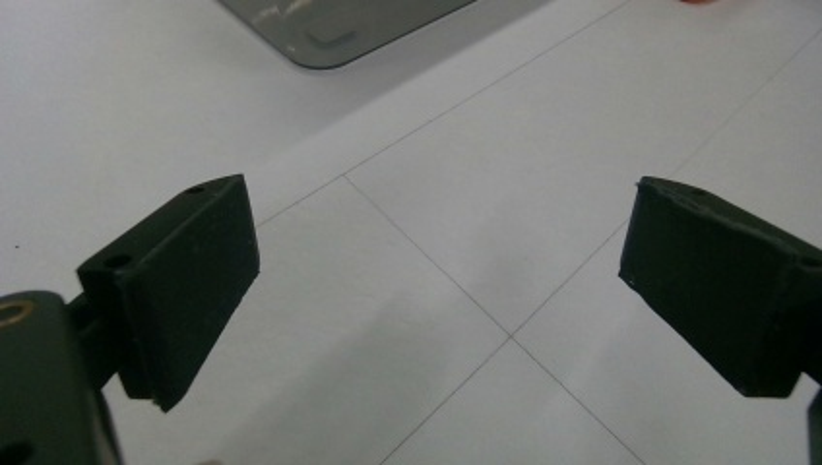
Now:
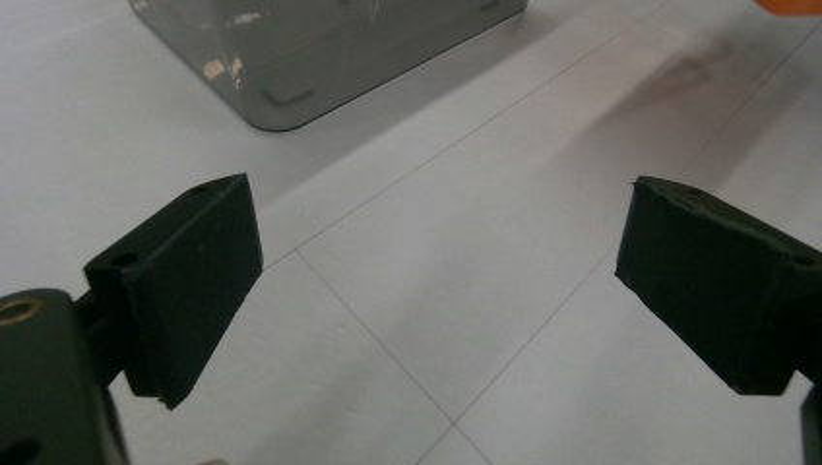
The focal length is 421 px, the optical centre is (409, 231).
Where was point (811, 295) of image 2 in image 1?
on the gripper
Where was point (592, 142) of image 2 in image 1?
[645, 77]
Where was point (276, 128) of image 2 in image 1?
[319, 66]
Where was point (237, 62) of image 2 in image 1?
out of view
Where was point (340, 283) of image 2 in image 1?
[390, 206]
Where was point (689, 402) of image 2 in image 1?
hidden
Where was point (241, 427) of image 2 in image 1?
[296, 337]
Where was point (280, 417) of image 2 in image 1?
[335, 329]
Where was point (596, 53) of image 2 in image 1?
out of view
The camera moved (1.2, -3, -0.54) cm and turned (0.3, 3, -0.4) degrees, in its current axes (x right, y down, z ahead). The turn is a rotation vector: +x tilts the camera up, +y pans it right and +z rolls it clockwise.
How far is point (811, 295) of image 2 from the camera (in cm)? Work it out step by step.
In image 1: it moves with the camera, so can't triangulate
Depth ≈ 6.2 cm
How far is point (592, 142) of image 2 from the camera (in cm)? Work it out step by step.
In image 1: (645, 77)
Lens distortion: small
With the camera's turn undone = (645, 77) rotated by (-0.3, -3, 0.4) degrees = (617, 85)
Parallax in y = 85 - 142 = -57 px
Pixels from centre = 85 - 231 = -146 px
Depth = (focal length × move down - pixels from centre × move ahead) / parallax = (421 × (-3) - (-146) × (-0.54)) / (-57) = (-1263 - 78.84) / (-57) = -1341.84 / (-57) = 23.5 cm
